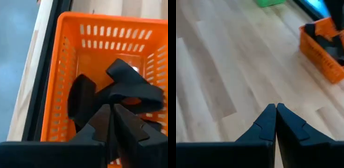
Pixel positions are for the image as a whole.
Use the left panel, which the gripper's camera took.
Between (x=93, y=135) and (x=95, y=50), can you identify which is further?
(x=95, y=50)

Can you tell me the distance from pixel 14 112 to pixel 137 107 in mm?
141

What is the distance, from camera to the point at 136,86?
0.14 m

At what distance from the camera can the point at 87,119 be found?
14.5 cm

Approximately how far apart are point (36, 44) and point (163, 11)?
0.17 m

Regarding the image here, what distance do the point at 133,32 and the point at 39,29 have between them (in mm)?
119

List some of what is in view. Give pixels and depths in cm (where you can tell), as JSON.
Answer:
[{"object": "black rubber band", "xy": [133, 88]}, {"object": "red-orange basket", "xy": [89, 61], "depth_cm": 18.8}]

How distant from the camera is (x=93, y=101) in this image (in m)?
0.15

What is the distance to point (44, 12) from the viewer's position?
0.20 metres

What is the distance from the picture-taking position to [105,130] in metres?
0.07

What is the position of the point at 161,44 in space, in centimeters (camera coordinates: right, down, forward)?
(7.9, -4.1, 14.7)

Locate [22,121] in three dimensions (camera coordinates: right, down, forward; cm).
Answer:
(-7.1, 4.4, 18.3)

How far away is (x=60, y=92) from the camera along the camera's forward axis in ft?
0.49

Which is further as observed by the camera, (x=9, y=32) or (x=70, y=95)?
(x=9, y=32)

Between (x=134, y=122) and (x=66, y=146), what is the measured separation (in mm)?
48

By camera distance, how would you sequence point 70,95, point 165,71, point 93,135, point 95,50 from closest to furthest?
1. point 93,135
2. point 165,71
3. point 70,95
4. point 95,50

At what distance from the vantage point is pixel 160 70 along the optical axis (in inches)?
5.65

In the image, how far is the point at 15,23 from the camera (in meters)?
0.80
